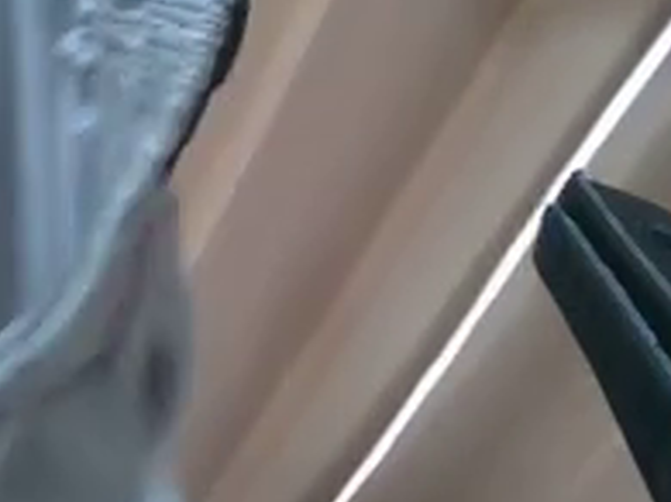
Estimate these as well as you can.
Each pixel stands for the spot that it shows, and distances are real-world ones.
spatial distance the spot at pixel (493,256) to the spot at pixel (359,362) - 14.4 centimetres
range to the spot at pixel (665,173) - 68.2 centimetres
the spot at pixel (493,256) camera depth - 75.5 centimetres
